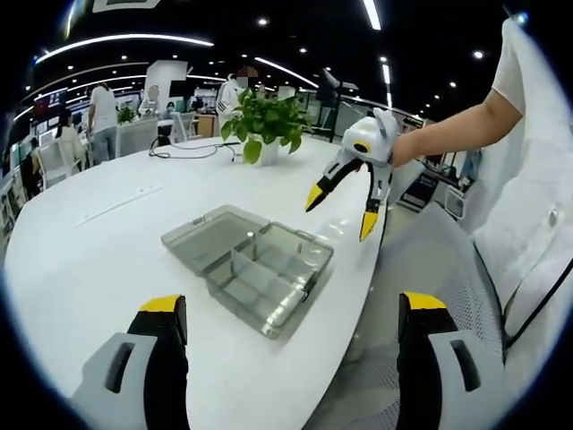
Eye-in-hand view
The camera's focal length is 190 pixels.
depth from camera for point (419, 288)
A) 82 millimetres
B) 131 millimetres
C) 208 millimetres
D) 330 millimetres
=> C)
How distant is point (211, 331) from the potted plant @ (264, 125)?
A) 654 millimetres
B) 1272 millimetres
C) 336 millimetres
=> A)
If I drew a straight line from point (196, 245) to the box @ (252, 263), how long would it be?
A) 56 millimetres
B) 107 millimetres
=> B)
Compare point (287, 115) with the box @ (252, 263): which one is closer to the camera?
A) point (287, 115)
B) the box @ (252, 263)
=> B)
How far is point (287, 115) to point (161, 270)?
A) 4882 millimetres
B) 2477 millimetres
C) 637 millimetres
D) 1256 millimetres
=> C)
